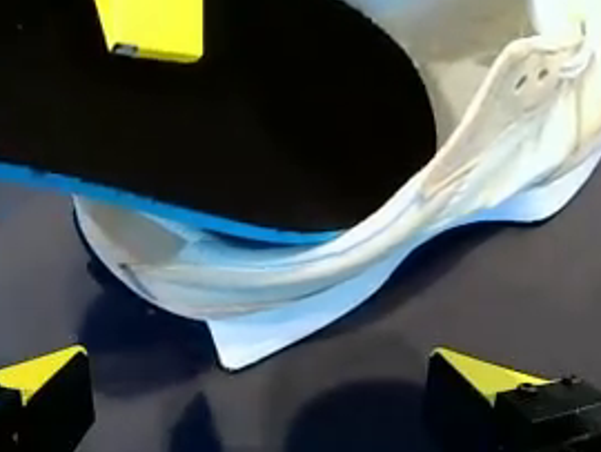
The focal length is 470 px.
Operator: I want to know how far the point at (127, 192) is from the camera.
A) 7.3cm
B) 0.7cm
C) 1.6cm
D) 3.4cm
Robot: A)
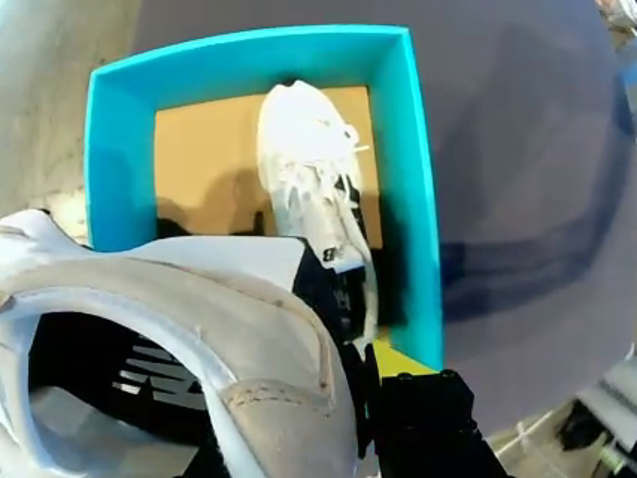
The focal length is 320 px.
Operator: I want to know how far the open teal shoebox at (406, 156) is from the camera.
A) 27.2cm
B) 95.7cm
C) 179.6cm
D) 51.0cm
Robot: A)
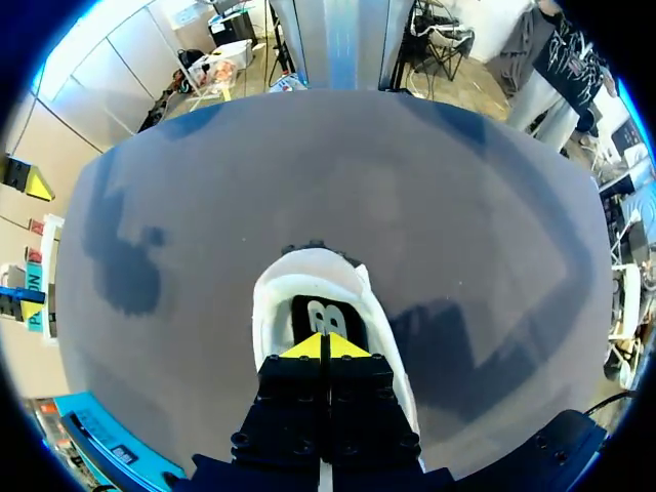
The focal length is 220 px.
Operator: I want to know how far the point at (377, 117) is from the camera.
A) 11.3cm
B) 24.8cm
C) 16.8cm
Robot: B)
